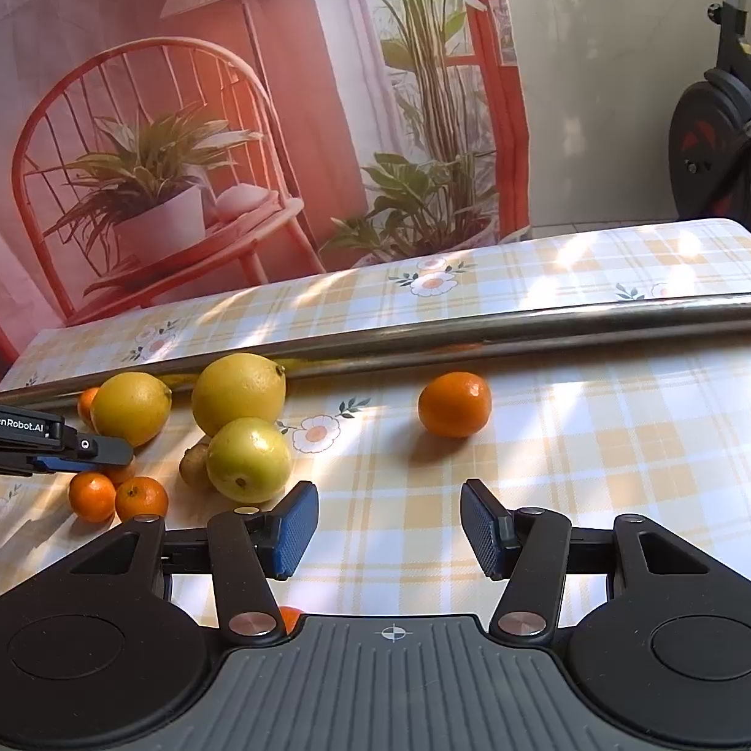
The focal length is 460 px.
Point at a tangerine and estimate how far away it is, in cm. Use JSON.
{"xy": [455, 403], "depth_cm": 23.6}
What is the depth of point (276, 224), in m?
0.69
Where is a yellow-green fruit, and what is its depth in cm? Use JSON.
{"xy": [240, 386], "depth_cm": 25.8}
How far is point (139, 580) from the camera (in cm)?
6.3
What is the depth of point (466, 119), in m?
0.73
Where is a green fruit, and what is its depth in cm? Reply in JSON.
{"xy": [250, 464], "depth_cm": 22.6}
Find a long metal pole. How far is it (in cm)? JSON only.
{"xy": [458, 339], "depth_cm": 27.8}
